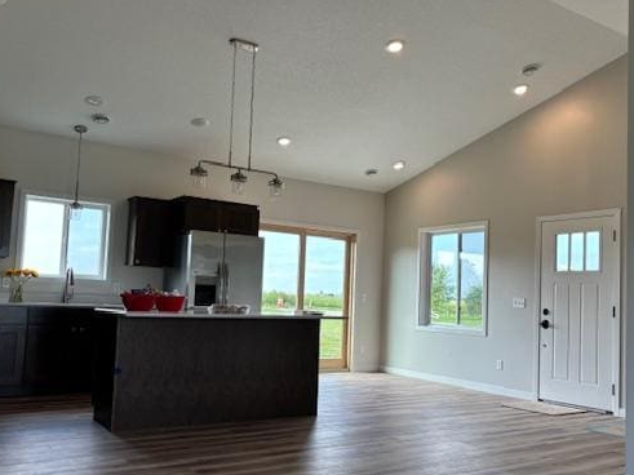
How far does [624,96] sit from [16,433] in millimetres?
6194

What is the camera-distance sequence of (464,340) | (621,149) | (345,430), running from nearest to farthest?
(345,430)
(621,149)
(464,340)

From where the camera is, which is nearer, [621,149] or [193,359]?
[193,359]

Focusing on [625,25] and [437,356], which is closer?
[625,25]

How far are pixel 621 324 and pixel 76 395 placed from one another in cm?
544

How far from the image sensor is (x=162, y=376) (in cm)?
484

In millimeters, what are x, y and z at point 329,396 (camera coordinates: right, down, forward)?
(139, 1705, 6578)

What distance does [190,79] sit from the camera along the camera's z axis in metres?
5.90

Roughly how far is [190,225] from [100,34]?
2.41 m

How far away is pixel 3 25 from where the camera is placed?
194 inches

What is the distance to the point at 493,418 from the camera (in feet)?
18.3

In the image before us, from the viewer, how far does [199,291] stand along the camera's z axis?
22.5 ft

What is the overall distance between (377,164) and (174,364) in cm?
435

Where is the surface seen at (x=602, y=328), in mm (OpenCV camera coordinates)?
(2882, 919, 6144)

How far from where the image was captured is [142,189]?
24.1 feet

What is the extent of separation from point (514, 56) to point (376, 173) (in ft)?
9.60

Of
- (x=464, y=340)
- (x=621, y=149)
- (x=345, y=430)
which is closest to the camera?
(x=345, y=430)

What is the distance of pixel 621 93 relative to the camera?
20.4 ft

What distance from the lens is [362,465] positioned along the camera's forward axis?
12.7 ft

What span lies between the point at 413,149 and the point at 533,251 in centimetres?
200

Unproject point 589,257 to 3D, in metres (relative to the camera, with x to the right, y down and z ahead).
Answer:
(2.85, 0.21, 6.39)

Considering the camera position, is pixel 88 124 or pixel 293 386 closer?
pixel 293 386

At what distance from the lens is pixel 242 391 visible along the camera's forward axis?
17.1ft
